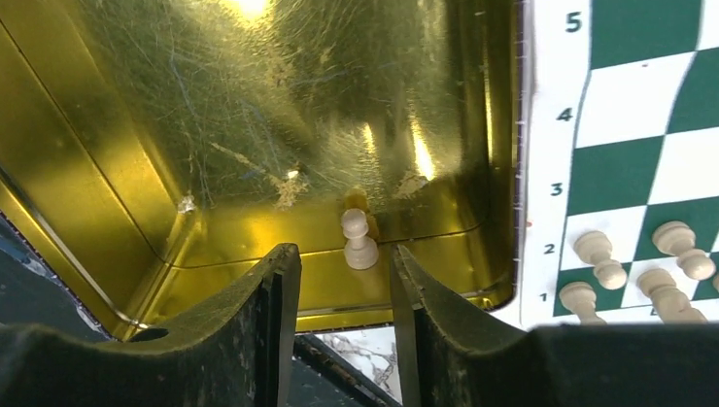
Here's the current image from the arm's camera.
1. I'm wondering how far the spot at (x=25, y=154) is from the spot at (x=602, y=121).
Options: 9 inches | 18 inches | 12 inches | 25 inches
9 inches
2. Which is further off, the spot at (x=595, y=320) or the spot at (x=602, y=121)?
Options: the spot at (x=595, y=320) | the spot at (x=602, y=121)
the spot at (x=595, y=320)
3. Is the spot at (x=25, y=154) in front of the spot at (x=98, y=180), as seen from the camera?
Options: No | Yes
Yes
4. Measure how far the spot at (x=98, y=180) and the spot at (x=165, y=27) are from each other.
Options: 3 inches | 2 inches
3 inches
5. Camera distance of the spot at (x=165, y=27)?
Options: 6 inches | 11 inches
6 inches
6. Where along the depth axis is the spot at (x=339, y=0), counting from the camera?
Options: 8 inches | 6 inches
6 inches
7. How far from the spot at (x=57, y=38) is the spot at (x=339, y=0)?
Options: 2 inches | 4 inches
4 inches
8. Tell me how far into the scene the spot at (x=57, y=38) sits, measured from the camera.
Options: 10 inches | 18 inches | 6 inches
6 inches
